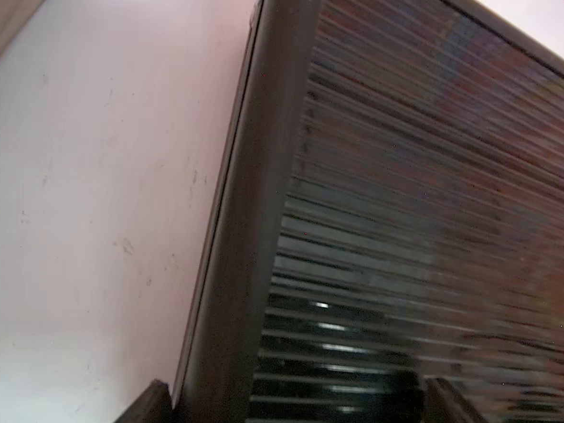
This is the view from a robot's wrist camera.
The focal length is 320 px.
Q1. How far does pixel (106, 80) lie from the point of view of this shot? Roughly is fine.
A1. 13cm

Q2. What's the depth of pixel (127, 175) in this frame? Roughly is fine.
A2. 13cm

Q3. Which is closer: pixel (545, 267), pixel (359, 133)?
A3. pixel (359, 133)

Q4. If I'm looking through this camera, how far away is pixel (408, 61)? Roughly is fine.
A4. 12cm

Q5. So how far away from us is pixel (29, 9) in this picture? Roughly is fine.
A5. 12cm

